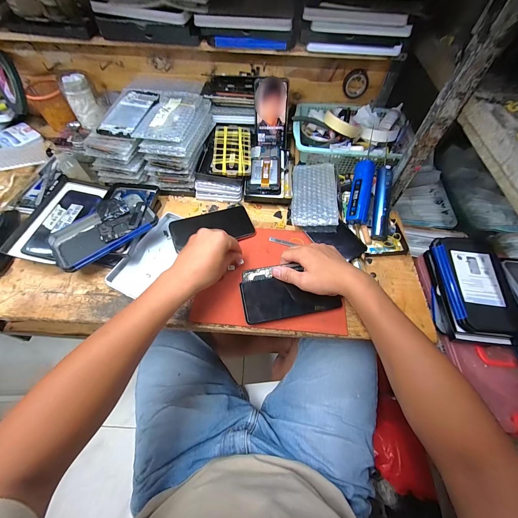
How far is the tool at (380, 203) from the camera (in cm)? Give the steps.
Edges: (384, 166), (379, 240)
Actual size across the line of sight ≈ 15.1 cm
Size in pixels = √((384 − 379)² + (240 − 166)²) = 74 px
Focal length ≈ 250 px
Distance from the camera = focal length × actual size ÷ size in pixels = 250 × 15.1 ÷ 74 = 51.0 cm
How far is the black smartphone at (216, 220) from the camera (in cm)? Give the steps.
Edges: (171, 239), (250, 220)
Actual size across the line of sight ≈ 16.2 cm
Size in pixels = √((250 − 171)² + (239 − 220)²) = 81 px
Distance from the camera = focal length × actual size ÷ size in pixels = 250 × 16.2 ÷ 81 = 50.0 cm
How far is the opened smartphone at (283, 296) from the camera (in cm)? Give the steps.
Edges: (244, 314), (341, 297)
Actual size across the line of sight ≈ 16.5 cm
Size in pixels = √((341 − 244)² + (314 − 297)²) = 98 px
Distance from the camera = focal length × actual size ÷ size in pixels = 250 × 16.5 ÷ 98 = 42.1 cm
